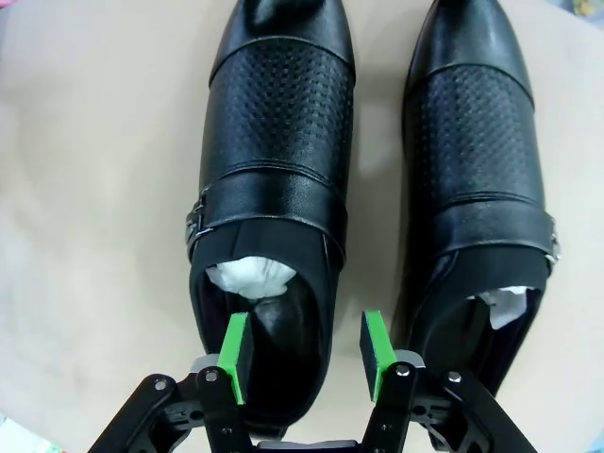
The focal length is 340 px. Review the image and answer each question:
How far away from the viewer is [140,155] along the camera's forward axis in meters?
0.225

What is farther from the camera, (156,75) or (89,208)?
(89,208)

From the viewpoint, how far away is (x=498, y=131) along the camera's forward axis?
14.5 centimetres

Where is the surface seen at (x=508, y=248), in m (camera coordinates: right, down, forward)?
(0.089, 0.006, 0.129)

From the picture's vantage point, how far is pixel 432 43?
0.164 metres

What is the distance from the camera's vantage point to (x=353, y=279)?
0.235 m

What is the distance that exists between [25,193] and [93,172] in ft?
0.315

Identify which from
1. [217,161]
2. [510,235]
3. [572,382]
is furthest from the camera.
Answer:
[572,382]

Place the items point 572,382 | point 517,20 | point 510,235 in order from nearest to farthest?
point 510,235
point 517,20
point 572,382

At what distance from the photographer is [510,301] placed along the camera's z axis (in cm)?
15.8

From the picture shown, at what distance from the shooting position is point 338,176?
0.160 metres

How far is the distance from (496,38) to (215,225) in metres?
0.182

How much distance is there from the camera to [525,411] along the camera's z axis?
10.13 inches

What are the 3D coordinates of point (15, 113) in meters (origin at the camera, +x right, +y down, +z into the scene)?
(-0.264, -0.111, 0.224)

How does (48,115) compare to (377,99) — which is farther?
(48,115)

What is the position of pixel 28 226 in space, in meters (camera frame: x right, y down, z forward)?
(-0.258, -0.006, 0.253)

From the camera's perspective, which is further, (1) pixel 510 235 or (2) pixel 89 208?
(2) pixel 89 208

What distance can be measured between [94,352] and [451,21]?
1.296 ft

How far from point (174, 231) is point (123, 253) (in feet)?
0.172

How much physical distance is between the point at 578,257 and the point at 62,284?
1.479 feet

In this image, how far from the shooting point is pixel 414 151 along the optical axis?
6.85 inches

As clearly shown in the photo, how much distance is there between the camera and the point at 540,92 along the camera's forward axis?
18.6cm

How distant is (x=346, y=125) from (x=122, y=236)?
188 millimetres
